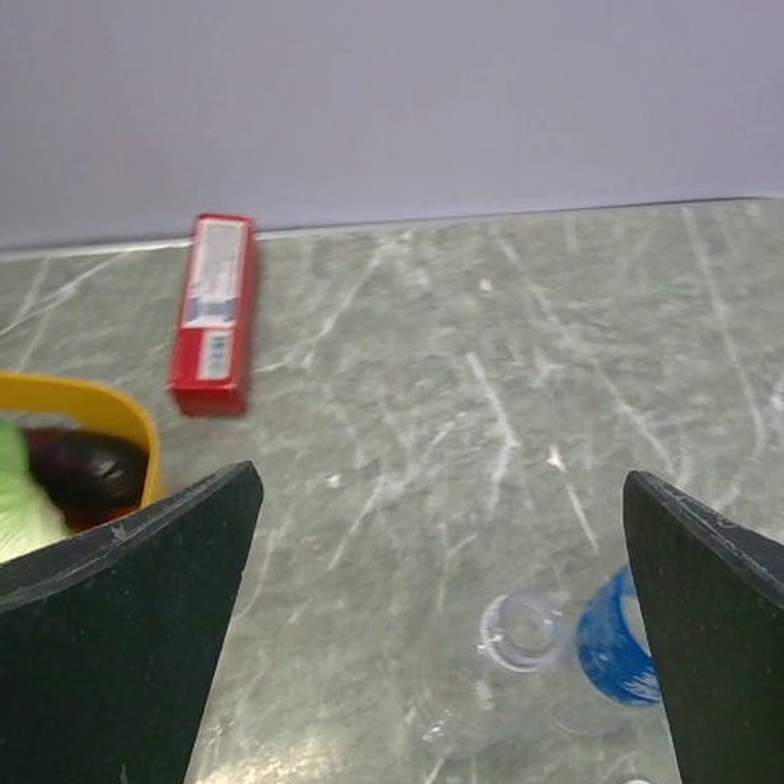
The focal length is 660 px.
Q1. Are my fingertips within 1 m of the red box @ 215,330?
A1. yep

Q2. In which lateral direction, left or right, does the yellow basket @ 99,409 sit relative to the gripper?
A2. Hmm, left.

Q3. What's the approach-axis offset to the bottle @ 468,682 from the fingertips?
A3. 51 mm or so.

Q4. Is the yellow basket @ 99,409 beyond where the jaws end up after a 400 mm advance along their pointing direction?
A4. nope

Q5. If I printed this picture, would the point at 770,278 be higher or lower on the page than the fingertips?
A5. In the picture, the point at 770,278 appears higher than the fingertips.

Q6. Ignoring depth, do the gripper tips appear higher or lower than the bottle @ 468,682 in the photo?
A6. In the photo, the gripper tips appear higher than the bottle @ 468,682.

